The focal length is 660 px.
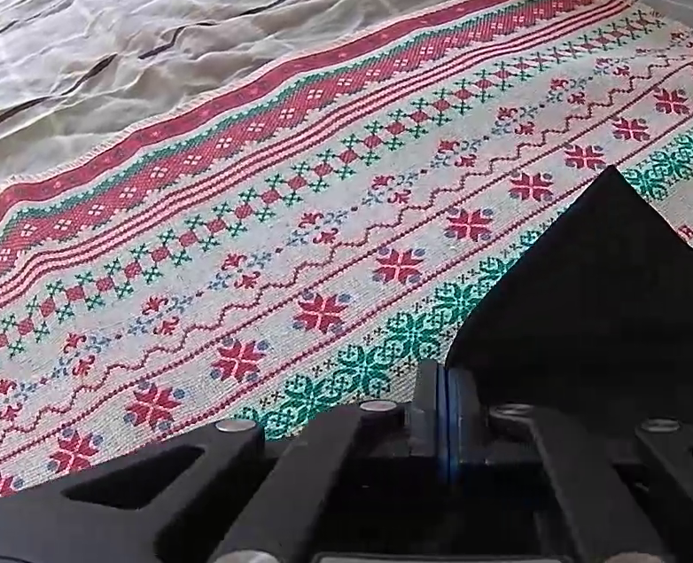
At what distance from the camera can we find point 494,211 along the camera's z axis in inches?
8.37

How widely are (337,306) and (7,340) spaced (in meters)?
0.112

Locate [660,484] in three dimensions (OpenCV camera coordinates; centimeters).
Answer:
(4.0, 2.8, 7.8)

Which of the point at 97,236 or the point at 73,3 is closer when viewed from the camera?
the point at 97,236

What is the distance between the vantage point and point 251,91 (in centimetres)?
27.8

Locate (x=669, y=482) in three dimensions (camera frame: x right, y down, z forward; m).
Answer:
(0.040, 0.027, 0.075)

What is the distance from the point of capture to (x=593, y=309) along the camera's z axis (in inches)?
6.81

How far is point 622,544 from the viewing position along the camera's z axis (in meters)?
0.062

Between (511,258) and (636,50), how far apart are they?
0.152m

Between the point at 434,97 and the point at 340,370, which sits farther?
the point at 434,97

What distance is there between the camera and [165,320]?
19.9cm

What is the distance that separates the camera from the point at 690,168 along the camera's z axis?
0.706ft

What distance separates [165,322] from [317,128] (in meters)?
0.101

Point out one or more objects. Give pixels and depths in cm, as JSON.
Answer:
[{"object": "patterned cloth", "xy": [288, 239], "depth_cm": 21.5}]

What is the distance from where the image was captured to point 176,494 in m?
0.077

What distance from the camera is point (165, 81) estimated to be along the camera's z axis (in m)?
0.294

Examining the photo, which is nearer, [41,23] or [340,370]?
[340,370]

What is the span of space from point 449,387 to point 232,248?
112mm
